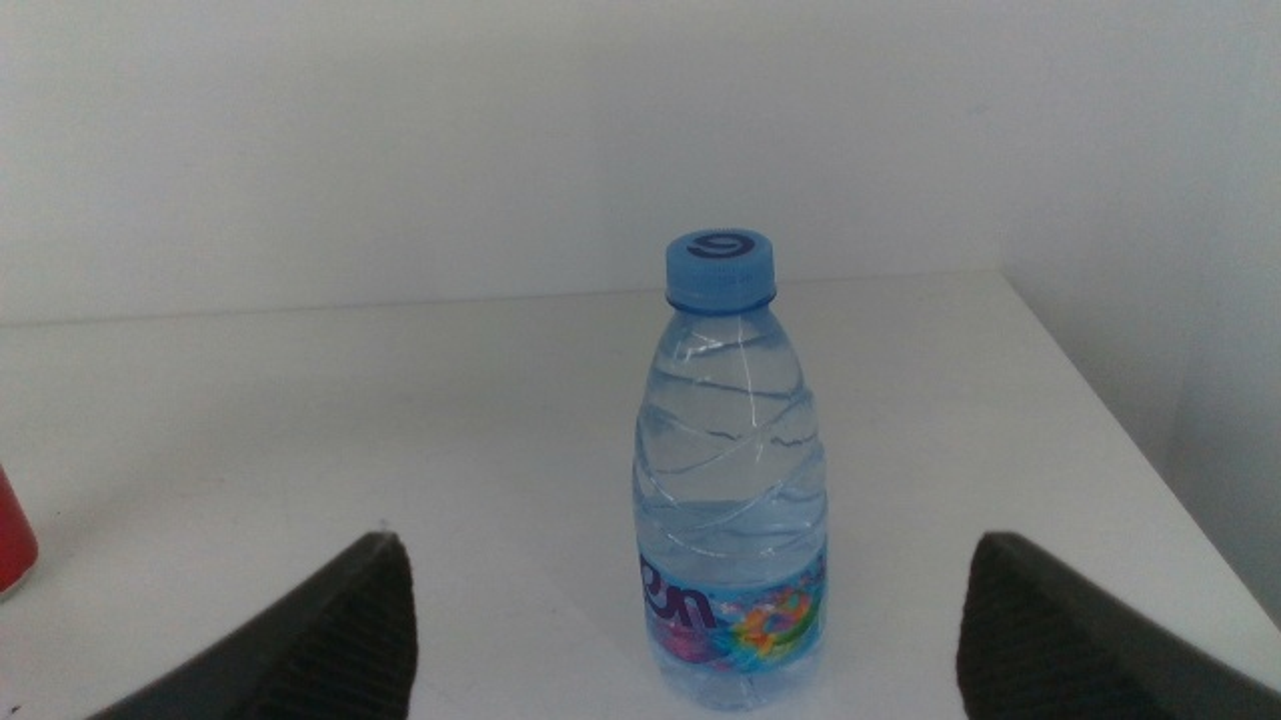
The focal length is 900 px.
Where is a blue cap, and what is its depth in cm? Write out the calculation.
Location: (717, 259)
Endpoints: (667, 271), (773, 271)
Span in the image = 773 - 667 = 106 px
Actual span: about 2.9 cm
Depth = focal length * actual span / span in the image = 900 * 2.9 / 106 = 24.6 cm
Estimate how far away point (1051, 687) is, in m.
0.095
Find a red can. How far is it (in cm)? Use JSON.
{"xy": [15, 529], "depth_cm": 40.6}
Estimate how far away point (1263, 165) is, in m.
0.554
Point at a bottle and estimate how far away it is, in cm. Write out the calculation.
Location: (727, 469)
Endpoints: (633, 470), (823, 470)
Span in the image = 823 - 633 = 190 px
Actual span: about 6.0 cm
Depth = focal length * actual span / span in the image = 900 * 6.0 / 190 = 28.4 cm
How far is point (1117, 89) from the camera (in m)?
0.573
